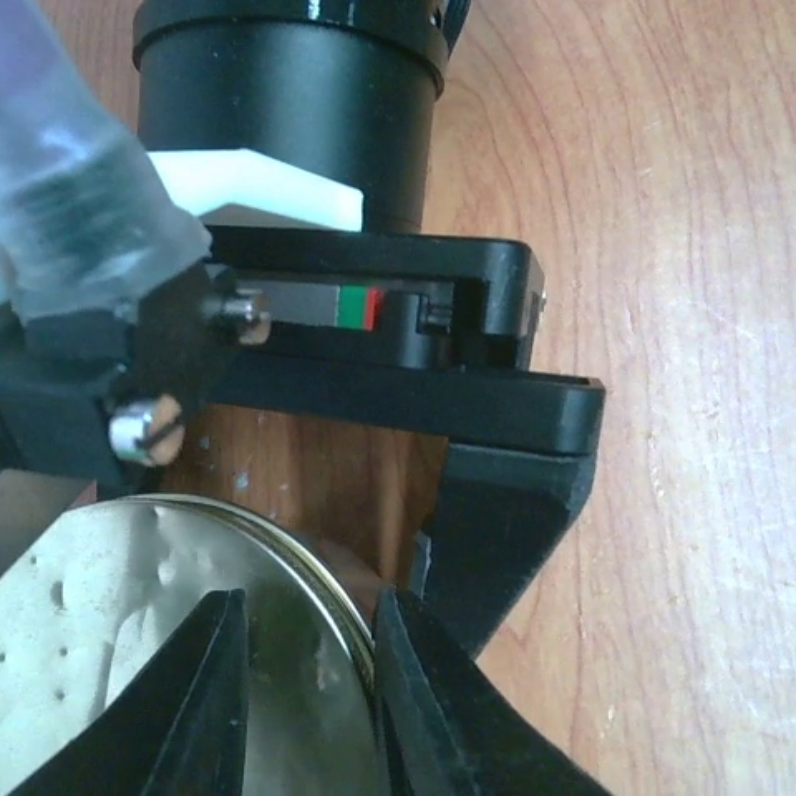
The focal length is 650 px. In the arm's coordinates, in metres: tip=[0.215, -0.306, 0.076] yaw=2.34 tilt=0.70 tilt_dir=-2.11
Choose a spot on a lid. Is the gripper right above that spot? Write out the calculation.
Lid: at (22, 670)
Going straight down, the gripper lands at: (318, 632)
Offset right in the image ~ -0.050 m
Offset up in the image ~ -0.007 m
Image right, in the arm's axes = (cos(yaw), sin(yaw)) = (cos(2.34), sin(2.34)) = (-0.696, 0.718)
Image up, in the arm's axes = (-sin(yaw), cos(yaw)) = (-0.718, -0.696)
Move = offset right * image right + offset up * image up = -0.050 * (-0.696, 0.718) + (-0.007) * (-0.718, -0.696) = (0.040, -0.031) m
New position = tip + move = (0.215, -0.306) + (0.040, -0.031) = (0.255, -0.337) m
Length of the move = sqrt(0.040**2 + (-0.031)**2) = 0.051 m
Lined up (within 0.02 m)? 0.051 >= 0.02, so no
